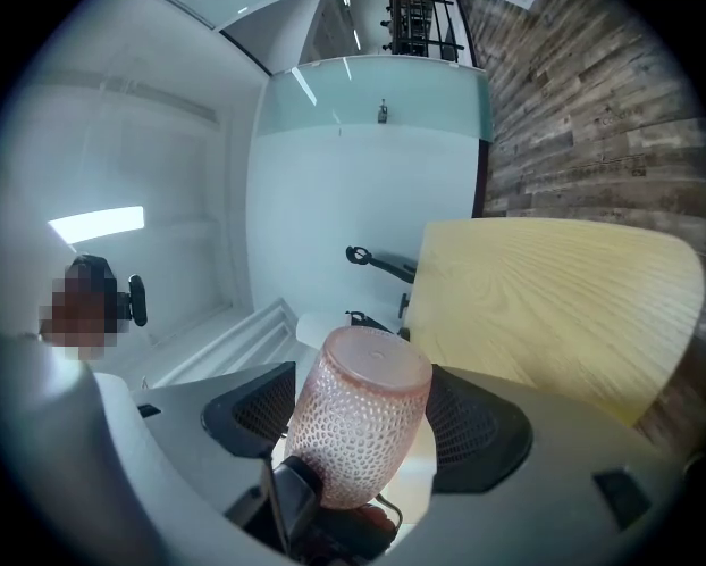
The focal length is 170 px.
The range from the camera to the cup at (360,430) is 6 centimetres.
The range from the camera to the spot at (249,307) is 226 centimetres.
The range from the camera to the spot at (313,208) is 157 centimetres.
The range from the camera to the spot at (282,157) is 146 centimetres.
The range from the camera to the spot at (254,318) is 157 centimetres.
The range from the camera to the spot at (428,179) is 127 centimetres.
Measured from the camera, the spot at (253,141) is 145 centimetres away.
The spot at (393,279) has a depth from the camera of 162 centimetres.
